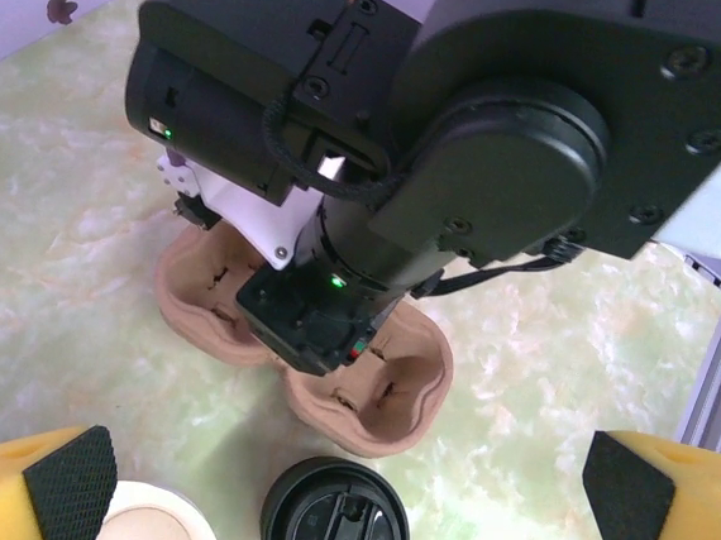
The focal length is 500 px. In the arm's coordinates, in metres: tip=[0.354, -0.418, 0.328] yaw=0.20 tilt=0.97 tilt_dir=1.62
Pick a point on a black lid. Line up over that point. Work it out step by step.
Black lid: pixel (334, 516)
Going straight down, the gripper lands at: (258, 477)
Offset right in the image ~ 0.041 m
Offset up in the image ~ -0.024 m
Image right, in the arm's axes = (cos(yaw), sin(yaw)) = (cos(0.20), sin(0.20)) = (0.980, 0.199)
Image up, in the arm's axes = (-sin(yaw), cos(yaw)) = (-0.199, 0.980)
Move = offset right * image right + offset up * image up = 0.041 * (0.980, 0.199) + (-0.024) * (-0.199, 0.980) = (0.045, -0.015) m
New position = tip + move = (0.354, -0.418) + (0.045, -0.015) = (0.399, -0.433) m
Length of the move = sqrt(0.045**2 + (-0.015)**2) = 0.047 m
Already lined up (within 0.02 m)? 0.047 >= 0.02, so no
